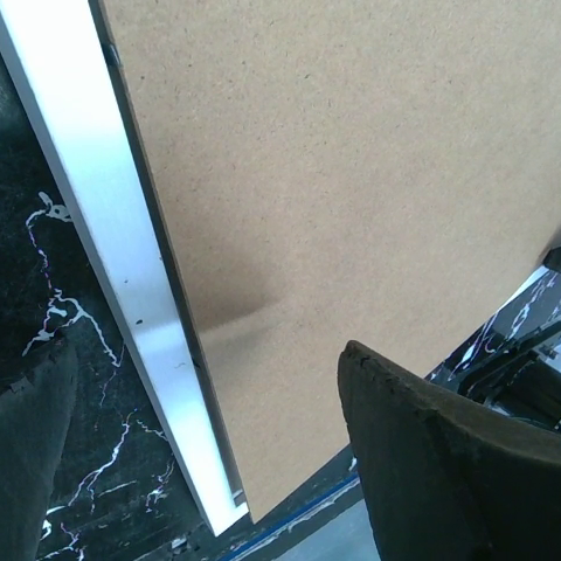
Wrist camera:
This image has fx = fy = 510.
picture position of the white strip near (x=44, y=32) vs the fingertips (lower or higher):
higher
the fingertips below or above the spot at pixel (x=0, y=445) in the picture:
above
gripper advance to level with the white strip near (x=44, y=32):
1 centimeter
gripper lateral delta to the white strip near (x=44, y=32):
3 centimeters left
